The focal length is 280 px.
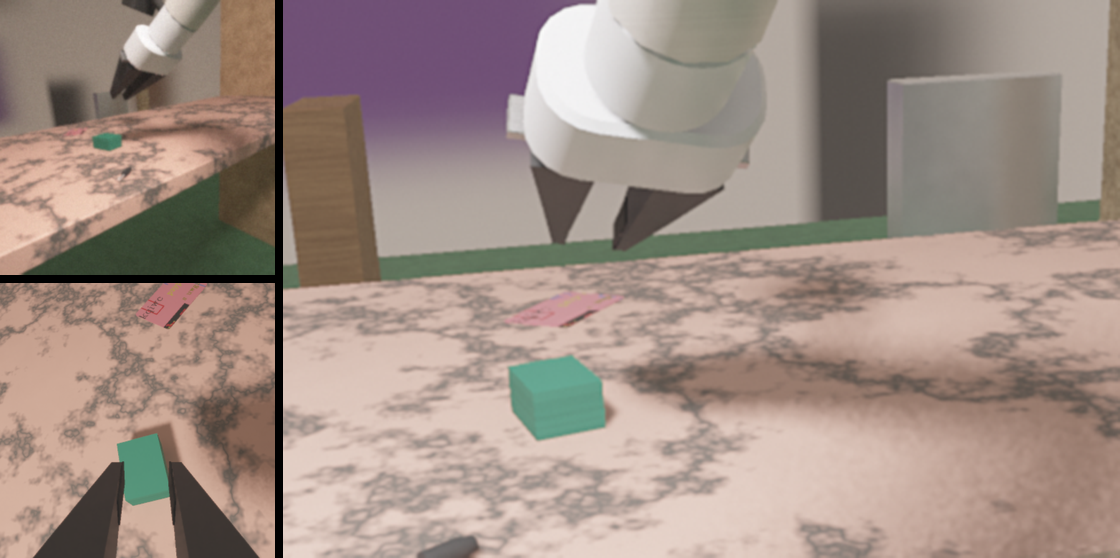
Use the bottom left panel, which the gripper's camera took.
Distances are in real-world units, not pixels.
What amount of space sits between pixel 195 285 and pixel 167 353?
4.37 inches

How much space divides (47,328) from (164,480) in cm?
27.4

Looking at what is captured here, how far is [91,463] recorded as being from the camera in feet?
0.925

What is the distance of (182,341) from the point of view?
32.4 cm

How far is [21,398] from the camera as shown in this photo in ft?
1.119

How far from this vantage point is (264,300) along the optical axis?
1.061 feet

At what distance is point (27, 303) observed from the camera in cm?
41.9

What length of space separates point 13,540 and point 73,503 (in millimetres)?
64

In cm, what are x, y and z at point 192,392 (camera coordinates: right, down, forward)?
(5.7, -2.9, 29.1)

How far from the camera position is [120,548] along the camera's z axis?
9.47 inches

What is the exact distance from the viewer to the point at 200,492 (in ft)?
0.391

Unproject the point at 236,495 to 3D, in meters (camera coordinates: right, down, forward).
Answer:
(0.085, 0.064, 0.237)

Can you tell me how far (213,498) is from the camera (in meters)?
0.241

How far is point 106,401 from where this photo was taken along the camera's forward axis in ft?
1.020

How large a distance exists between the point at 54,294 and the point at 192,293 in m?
0.201

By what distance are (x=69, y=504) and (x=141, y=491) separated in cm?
8.1

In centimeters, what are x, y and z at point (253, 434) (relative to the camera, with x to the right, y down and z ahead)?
(10.8, 1.3, 25.7)

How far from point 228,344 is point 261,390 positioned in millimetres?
68
